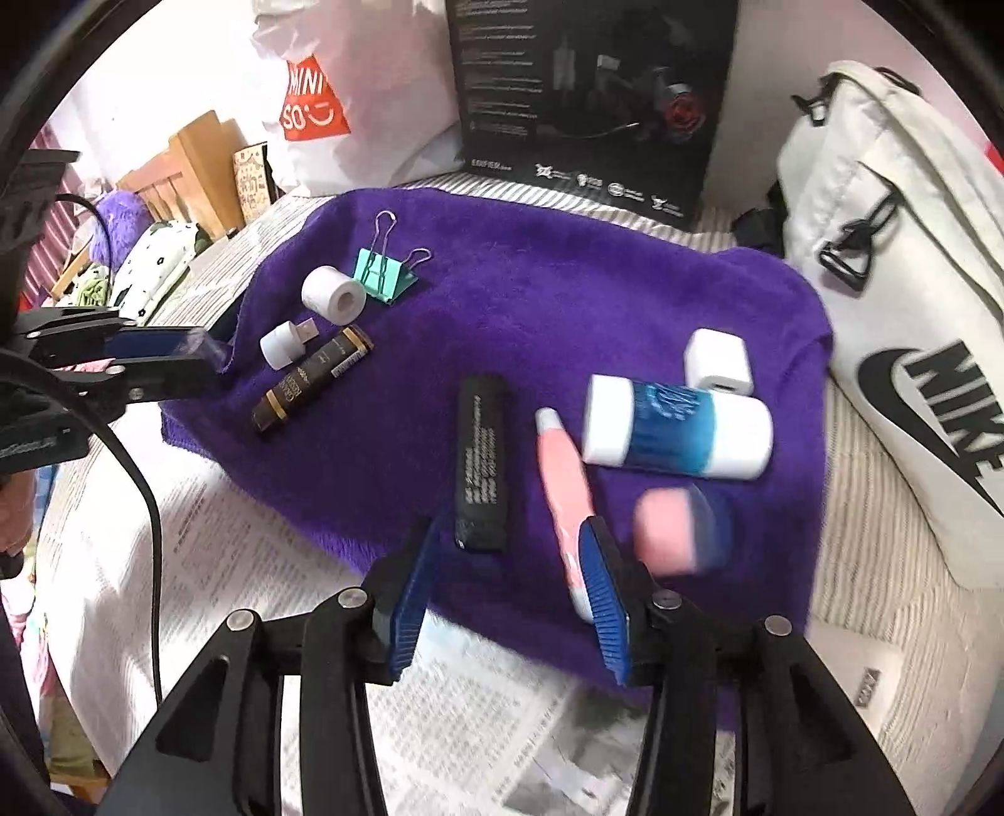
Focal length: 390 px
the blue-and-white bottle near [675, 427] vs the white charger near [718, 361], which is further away The white charger.
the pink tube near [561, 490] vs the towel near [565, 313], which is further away The towel.
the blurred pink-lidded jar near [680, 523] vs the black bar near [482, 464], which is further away The black bar.
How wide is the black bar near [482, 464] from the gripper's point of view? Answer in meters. 0.020 meters.
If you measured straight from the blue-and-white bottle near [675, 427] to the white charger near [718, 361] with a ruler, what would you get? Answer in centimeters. 5.1 centimeters.
